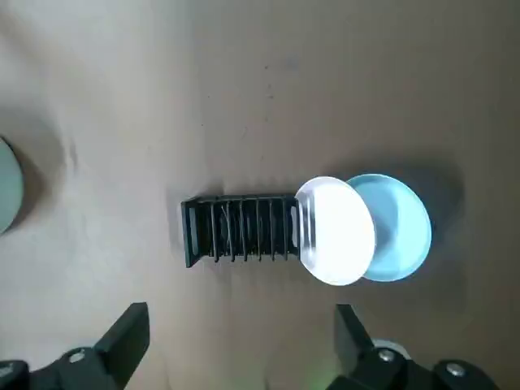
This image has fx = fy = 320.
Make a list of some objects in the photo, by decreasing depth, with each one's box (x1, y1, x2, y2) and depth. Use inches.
1. light blue plate: [0, 137, 24, 233], 24.0 in
2. black dish rack: [181, 195, 300, 267], 23.1 in
3. white plate: [296, 176, 375, 286], 21.7 in
4. light blue plate: [347, 174, 432, 282], 20.6 in

